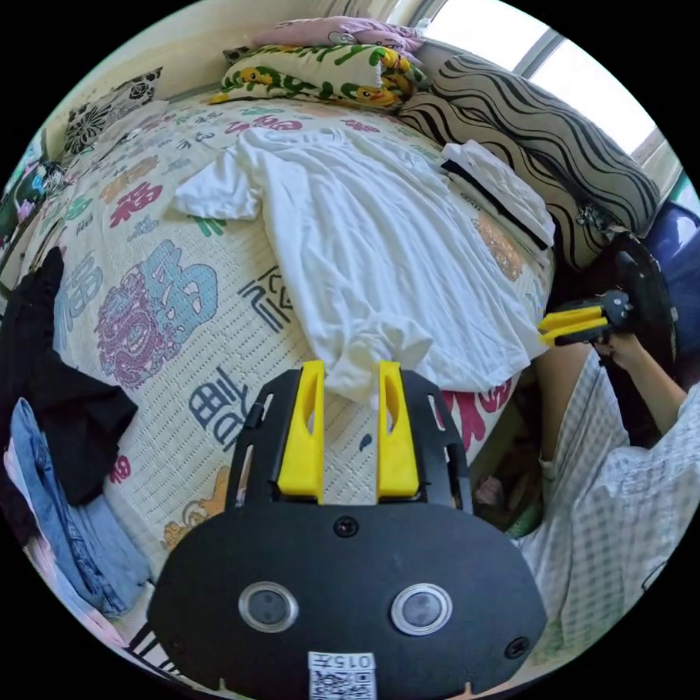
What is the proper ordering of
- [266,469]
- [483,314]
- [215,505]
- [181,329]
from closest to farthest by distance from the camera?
[266,469]
[215,505]
[181,329]
[483,314]

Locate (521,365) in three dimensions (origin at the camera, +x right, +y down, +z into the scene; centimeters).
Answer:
(27.4, 2.3, 27.8)

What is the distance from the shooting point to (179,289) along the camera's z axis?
7.69 inches

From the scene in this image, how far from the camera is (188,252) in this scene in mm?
211

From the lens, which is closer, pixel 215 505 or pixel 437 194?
pixel 215 505

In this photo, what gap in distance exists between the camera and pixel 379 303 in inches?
9.42

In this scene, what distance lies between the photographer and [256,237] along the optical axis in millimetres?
238

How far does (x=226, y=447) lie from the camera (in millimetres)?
169

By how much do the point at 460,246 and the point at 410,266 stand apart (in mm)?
141

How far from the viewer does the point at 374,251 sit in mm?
268

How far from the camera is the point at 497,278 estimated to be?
0.325 metres

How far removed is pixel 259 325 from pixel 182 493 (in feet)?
0.628

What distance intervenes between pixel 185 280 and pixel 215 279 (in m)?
0.038

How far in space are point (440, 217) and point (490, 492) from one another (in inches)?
37.07

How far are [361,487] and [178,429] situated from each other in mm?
190

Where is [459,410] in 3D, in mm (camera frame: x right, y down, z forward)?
(135, 74, 240)

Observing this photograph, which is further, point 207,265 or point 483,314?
point 483,314

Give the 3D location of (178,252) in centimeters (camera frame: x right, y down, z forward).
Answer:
(-22.0, -12.7, 20.8)

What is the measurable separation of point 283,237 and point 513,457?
44.27 inches

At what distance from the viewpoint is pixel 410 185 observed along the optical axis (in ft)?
1.171

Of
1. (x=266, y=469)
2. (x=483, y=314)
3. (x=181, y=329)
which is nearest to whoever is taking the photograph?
(x=266, y=469)

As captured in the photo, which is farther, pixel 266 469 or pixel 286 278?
pixel 286 278

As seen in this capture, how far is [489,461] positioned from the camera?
29.18 inches
